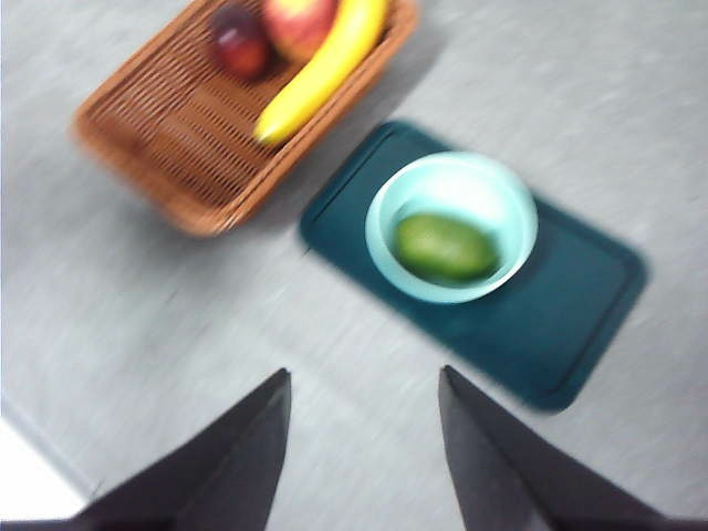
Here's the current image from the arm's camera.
Operator: How far must I translate sideways so my jaws align with the dark tray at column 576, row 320? Roughly is fine.
Robot: 0.17 m to the right.
Operator: Fingertips: closer than 0.2 m to the basket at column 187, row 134? Write 1 for yes and 0 for no.
Robot: 0
Operator: How far to go forward till I'm level with the dull green avocado? Roughly is fine.
Robot: 0.25 m.
Operator: lateral offset of the dull green avocado from the gripper fingers? Roughly is fine.
Robot: 0.06 m to the right.
Operator: How far off are the gripper fingertips from the teal bowl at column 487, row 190? Roughly is fine.
Robot: 0.30 m.
